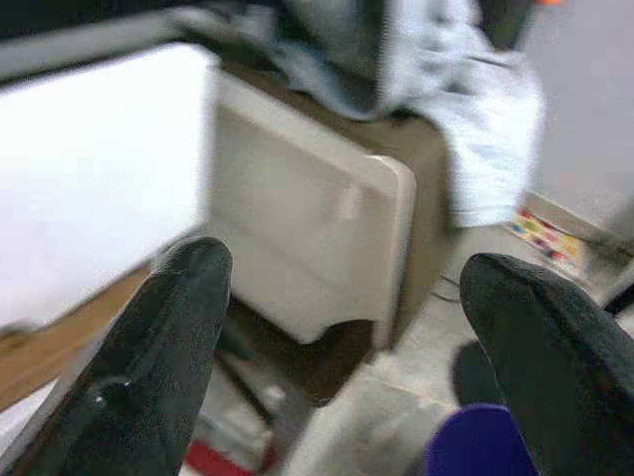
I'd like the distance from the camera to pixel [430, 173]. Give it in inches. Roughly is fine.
About 11 in.
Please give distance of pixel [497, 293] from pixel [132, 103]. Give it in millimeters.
About 236 mm.
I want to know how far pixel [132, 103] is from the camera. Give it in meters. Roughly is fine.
About 0.24 m.
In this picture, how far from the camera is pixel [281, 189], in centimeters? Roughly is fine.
About 32 cm.
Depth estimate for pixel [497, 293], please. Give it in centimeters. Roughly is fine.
About 9 cm.
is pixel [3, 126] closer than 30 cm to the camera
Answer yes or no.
Yes.
